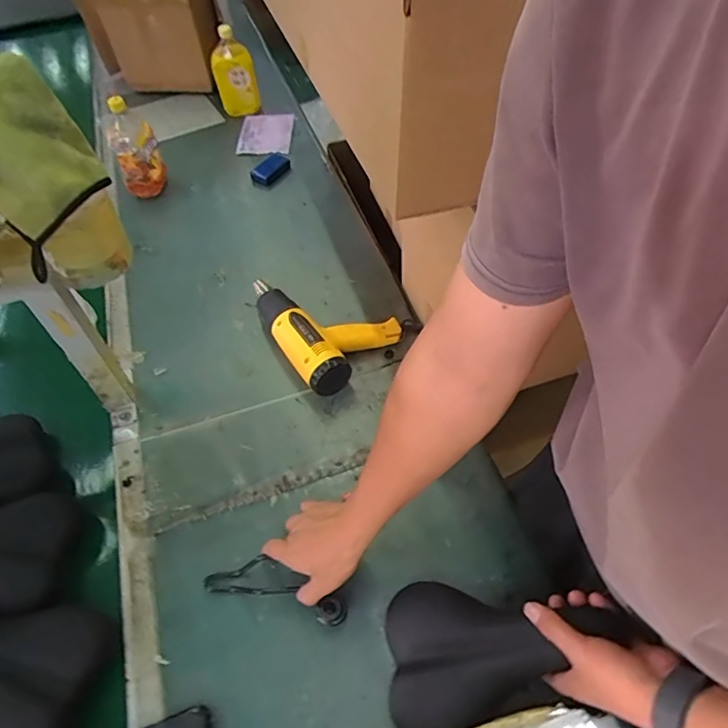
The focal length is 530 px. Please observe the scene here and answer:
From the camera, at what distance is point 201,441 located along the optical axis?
822 millimetres

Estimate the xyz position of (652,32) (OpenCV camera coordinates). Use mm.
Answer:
(115, -132, 210)

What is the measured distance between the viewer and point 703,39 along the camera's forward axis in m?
0.19

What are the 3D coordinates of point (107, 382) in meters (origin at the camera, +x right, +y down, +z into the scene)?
(-0.396, 0.028, 0.812)

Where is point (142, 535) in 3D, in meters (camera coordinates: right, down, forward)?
(-0.309, 0.239, 0.734)

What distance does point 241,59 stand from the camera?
137.8cm

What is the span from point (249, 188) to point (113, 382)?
2.028ft

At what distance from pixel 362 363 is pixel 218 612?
43.1cm

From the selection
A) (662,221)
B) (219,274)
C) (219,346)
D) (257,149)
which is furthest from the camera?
(257,149)

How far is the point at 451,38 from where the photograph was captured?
45.0 centimetres

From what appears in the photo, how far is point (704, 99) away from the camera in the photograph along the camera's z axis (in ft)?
0.66

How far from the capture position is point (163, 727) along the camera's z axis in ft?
1.95

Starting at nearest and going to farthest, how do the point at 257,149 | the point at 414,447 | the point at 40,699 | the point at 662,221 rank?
1. the point at 662,221
2. the point at 414,447
3. the point at 40,699
4. the point at 257,149

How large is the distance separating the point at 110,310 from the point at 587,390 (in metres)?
0.90

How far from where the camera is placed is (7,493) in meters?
0.76

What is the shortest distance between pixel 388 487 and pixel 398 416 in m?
0.09

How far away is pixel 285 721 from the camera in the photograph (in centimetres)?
59.9

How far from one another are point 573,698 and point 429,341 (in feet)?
1.24

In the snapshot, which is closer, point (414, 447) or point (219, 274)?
point (414, 447)

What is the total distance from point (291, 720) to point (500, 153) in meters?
0.63

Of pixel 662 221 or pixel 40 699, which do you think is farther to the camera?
pixel 40 699

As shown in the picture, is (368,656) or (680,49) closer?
(680,49)

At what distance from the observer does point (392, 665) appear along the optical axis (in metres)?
0.63
